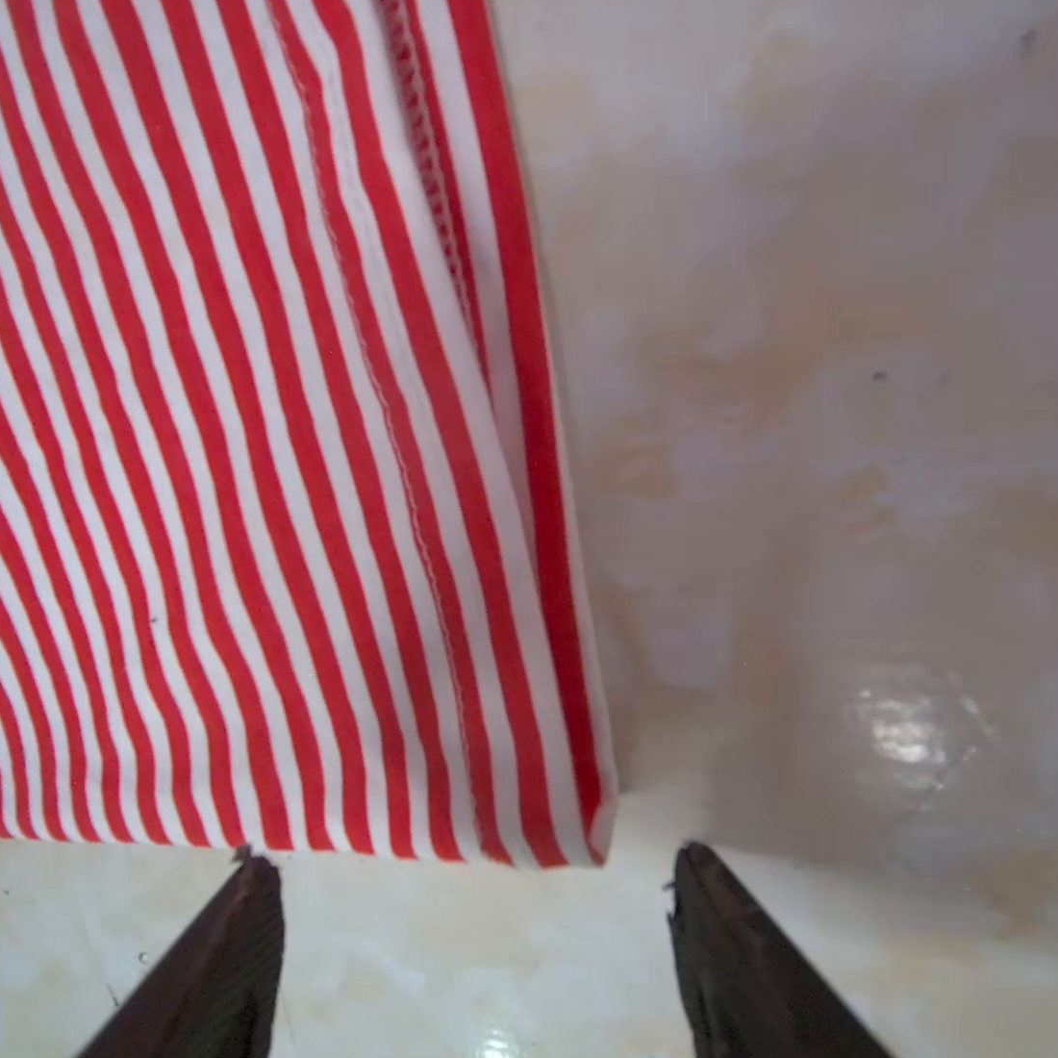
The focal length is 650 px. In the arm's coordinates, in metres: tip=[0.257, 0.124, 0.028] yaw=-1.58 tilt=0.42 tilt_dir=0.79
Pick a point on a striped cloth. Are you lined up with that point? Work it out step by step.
Striped cloth: at (74, 506)
Going straight down, the gripper lands at: (514, 829)
Gap right in the image ≈ -0.094 m
Gap up in the image ≈ 0.047 m
Image right, in the arm's axes = (cos(yaw), sin(yaw)) = (cos(-1.58), sin(-1.58)) = (-0.009, -1.000)
Image up, in the arm's axes = (-sin(yaw), cos(yaw)) = (1.000, -0.009)
Move = gap right × image right + gap up × image up = -0.094 × (-0.009, -1.000) + 0.047 × (1.000, -0.009) = (0.048, 0.094) m
New position = tip + move = (0.257, 0.124) + (0.048, 0.094) = (0.305, 0.218) m
Length of the move = √(0.048² + 0.094²) = 0.106 m
Lined up (within 0.02 m)? 0.106 ≥ 0.02, so no
